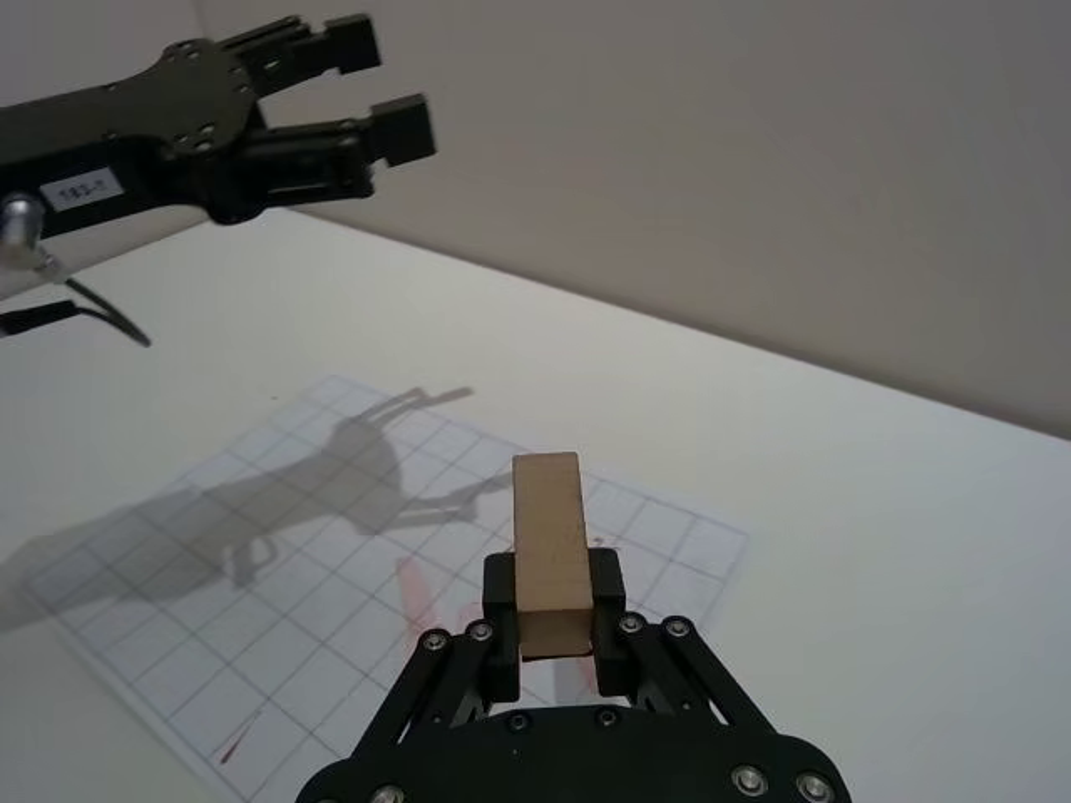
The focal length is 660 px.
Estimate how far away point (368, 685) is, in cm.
26.4
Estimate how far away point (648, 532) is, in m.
0.311
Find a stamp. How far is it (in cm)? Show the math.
Pixel: (548, 539)
Edges: (545, 454), (557, 655)
Size in pixels = sqrt((557 - 545)^2 + (655 - 454)^2) = 201 px
Physical size ≈ 5.1 cm
Depth = focal length * physical size / size in pixels = 660 * 5.1 / 201 = 16.7 cm
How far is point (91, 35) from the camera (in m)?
0.509
